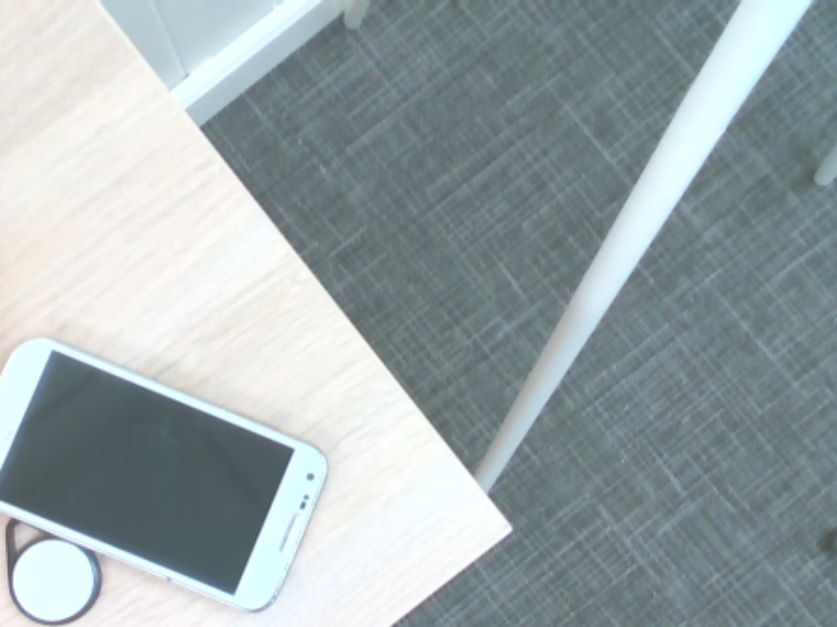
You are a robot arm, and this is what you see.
the small white disc width across	0.032 m
